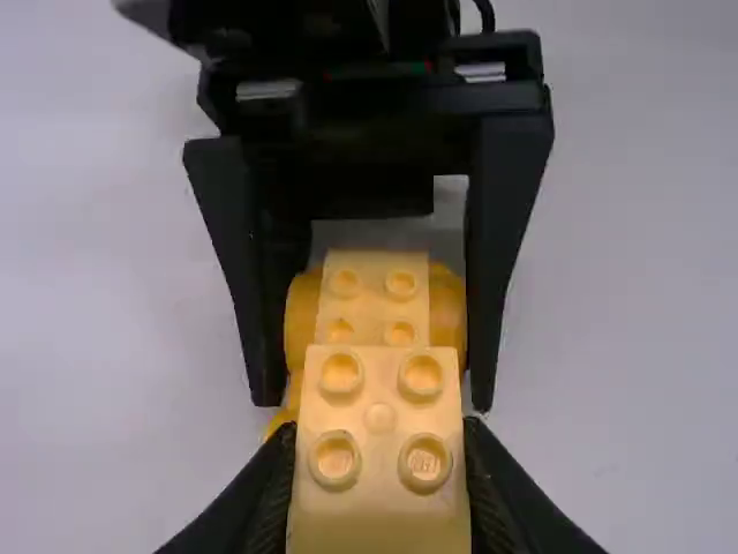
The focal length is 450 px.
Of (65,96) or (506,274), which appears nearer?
(506,274)

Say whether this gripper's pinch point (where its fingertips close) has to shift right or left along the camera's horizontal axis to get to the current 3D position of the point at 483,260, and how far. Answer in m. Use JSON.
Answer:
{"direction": "right", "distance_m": 0.027}

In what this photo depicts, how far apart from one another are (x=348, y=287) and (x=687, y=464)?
0.119m

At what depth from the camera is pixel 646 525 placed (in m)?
0.130

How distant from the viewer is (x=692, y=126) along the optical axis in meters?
0.225

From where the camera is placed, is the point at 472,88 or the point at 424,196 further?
the point at 424,196

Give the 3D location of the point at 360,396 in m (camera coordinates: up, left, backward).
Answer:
(-0.023, 0.004, -0.089)

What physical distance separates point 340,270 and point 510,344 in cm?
7.3

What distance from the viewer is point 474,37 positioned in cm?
12.5

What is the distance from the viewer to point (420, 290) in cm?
12.5

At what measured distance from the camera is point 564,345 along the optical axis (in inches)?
6.38

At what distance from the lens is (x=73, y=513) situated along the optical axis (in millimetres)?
138

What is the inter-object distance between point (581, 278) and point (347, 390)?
0.417ft

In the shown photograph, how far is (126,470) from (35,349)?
0.066m

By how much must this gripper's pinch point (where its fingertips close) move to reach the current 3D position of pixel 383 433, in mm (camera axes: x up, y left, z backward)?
(6, 0, 10)

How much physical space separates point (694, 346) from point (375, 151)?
132mm

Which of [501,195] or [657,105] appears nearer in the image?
[501,195]

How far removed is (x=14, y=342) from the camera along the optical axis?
0.564ft

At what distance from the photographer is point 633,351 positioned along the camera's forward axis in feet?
0.525

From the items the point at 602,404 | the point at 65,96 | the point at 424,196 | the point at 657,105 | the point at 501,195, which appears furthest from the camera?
the point at 65,96

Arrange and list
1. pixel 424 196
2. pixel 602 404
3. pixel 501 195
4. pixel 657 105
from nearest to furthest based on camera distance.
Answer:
pixel 501 195 → pixel 602 404 → pixel 424 196 → pixel 657 105

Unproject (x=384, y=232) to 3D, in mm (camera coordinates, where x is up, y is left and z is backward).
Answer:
(21, -2, -195)

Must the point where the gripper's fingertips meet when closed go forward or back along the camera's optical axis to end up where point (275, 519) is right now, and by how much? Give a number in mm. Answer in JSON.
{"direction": "back", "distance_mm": 27}

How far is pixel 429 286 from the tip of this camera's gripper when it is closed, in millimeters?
49

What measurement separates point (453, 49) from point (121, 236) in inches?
6.35

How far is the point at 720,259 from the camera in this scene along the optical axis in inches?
7.09

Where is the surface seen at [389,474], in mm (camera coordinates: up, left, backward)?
(-35, -2, -81)
